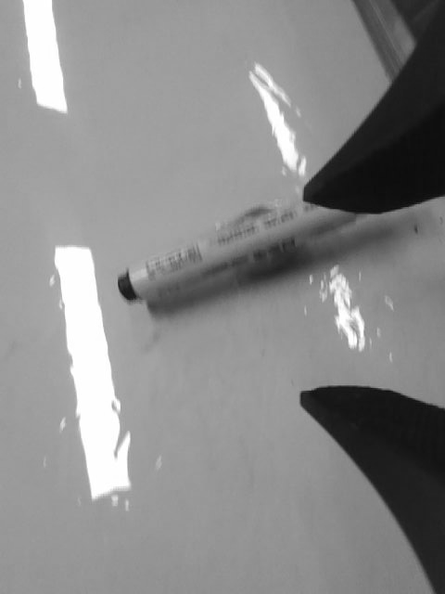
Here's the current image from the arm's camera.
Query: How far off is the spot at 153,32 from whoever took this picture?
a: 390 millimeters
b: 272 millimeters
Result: b
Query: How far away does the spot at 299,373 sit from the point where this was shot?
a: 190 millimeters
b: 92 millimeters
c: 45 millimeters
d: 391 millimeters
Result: a
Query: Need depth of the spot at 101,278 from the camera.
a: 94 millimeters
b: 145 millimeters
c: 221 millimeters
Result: c
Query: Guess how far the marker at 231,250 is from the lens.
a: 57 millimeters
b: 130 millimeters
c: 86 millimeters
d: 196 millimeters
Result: d
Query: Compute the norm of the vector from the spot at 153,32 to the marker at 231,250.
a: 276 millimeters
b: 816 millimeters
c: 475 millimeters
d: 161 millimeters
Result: d
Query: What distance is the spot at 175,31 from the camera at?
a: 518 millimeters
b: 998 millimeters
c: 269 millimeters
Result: c
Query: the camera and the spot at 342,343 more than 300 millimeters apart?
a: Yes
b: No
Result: b
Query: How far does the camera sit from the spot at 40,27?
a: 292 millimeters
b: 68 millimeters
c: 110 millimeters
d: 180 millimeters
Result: a
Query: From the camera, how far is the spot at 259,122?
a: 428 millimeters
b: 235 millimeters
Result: b
